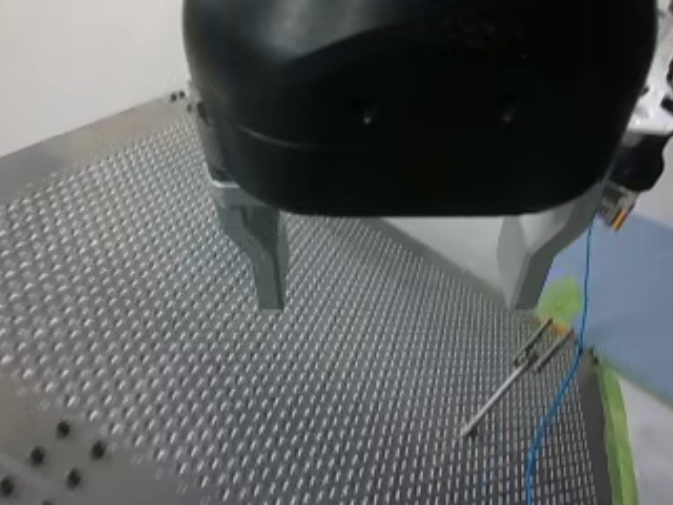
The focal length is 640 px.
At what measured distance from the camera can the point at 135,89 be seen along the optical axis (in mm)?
1578

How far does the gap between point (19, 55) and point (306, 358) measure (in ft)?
4.372

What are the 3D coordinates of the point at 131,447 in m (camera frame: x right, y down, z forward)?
(-0.157, 0.149, 0.489)

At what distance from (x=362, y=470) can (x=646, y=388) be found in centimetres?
68.6

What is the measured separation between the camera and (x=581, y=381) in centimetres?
95.2

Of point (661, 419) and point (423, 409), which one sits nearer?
point (423, 409)

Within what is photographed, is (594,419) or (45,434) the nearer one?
(45,434)

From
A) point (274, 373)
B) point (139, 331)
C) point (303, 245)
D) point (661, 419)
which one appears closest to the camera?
point (139, 331)

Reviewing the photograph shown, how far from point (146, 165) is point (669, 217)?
129.3 centimetres

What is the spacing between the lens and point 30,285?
1.874ft

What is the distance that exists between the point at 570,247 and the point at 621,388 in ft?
1.359

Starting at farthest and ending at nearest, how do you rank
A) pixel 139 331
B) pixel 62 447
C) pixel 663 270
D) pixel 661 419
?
pixel 663 270 > pixel 661 419 > pixel 139 331 > pixel 62 447

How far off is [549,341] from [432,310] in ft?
0.783

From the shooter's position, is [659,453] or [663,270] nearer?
[659,453]

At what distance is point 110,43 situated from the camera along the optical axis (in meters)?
1.542

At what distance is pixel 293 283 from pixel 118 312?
0.776ft

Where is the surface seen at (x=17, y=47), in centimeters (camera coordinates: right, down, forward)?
(-77.9, -50.1, 159.8)

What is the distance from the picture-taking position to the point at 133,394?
0.529m

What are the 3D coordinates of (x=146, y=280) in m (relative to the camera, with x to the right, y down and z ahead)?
(-0.193, 0.029, 0.650)

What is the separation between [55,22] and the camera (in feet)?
5.077

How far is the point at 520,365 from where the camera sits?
0.667m

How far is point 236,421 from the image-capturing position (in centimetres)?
56.0

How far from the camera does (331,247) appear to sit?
0.899 m
